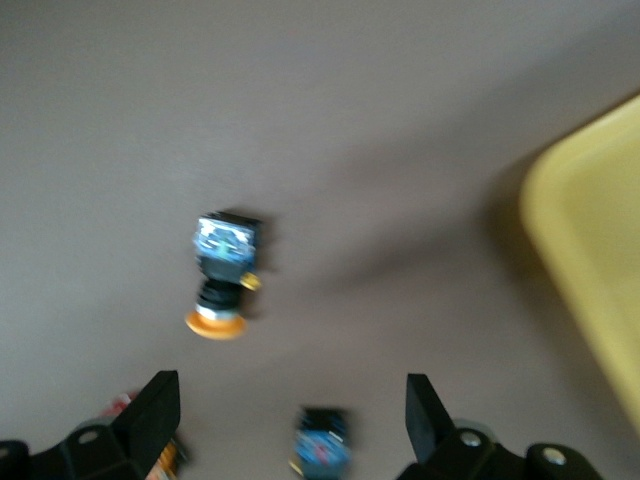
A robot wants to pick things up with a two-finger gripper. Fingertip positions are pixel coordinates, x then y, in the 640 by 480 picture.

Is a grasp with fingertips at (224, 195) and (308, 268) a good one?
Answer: No

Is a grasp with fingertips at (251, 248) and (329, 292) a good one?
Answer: No

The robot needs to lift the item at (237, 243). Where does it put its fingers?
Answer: [[191, 262], [276, 279]]

